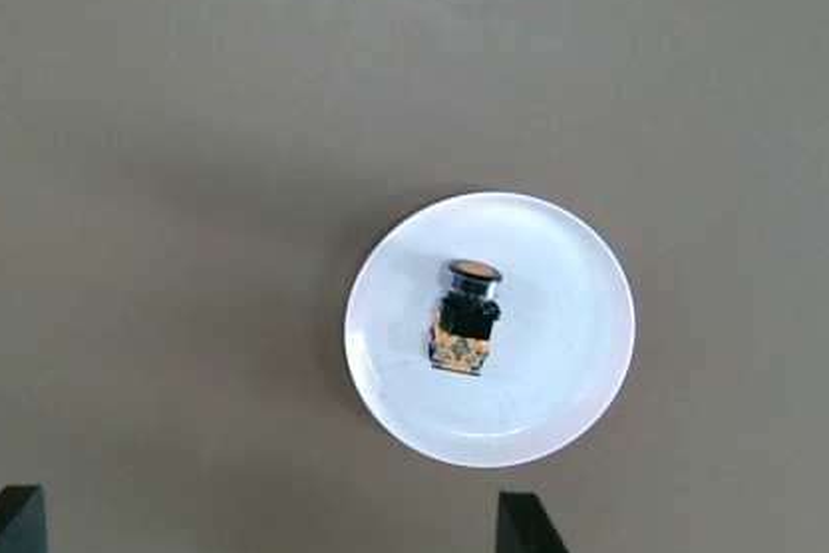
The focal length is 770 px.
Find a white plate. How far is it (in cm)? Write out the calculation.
Position in the image: (559, 357)
Edges: (344, 330), (633, 330)
Apparent span = 633 - 344 = 289 px
Physical span ≈ 18.6 cm
Distance from the camera = focal length * physical span / apparent span = 770 * 18.6 / 289 = 49.6 cm
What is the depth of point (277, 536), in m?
0.547
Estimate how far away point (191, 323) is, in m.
0.520
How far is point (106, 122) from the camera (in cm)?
49.6
